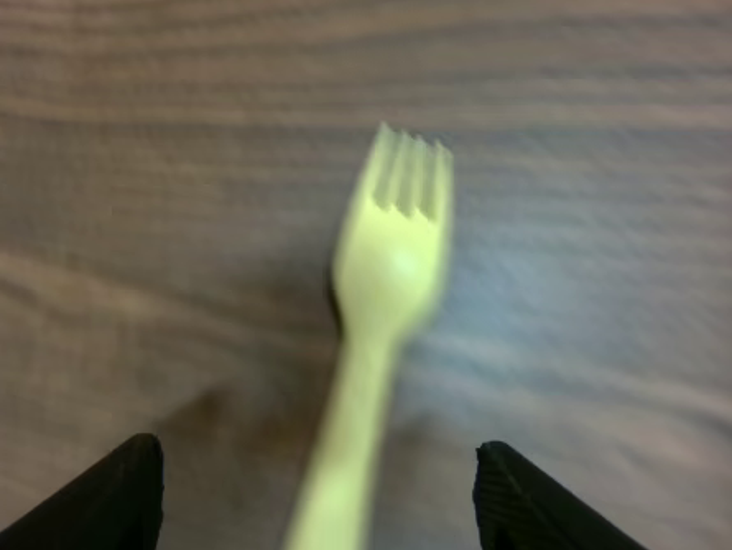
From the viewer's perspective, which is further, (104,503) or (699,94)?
(699,94)

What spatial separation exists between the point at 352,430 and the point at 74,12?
0.487 feet

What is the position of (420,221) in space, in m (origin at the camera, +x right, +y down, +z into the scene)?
(0.014, -0.014, 0.146)

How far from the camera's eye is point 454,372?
0.142m

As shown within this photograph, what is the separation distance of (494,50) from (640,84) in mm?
41

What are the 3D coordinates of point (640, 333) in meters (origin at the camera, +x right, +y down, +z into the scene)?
(0.071, 0.015, 0.144)

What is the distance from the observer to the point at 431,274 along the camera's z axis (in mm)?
144

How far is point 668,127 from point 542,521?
12.4 cm

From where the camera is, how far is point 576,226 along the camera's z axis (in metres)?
0.147

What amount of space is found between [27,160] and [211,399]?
0.089 m

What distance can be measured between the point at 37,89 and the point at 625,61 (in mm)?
171

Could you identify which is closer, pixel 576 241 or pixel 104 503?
pixel 104 503

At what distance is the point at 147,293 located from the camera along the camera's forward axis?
0.143 metres

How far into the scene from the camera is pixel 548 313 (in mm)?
144

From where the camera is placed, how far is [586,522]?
0.221 ft

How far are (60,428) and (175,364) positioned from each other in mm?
36

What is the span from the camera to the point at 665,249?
14.7 cm

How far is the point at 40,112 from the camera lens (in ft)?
0.493

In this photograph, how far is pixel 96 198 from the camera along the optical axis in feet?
0.482

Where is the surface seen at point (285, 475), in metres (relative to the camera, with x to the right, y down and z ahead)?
(-0.021, 0.052, 0.138)
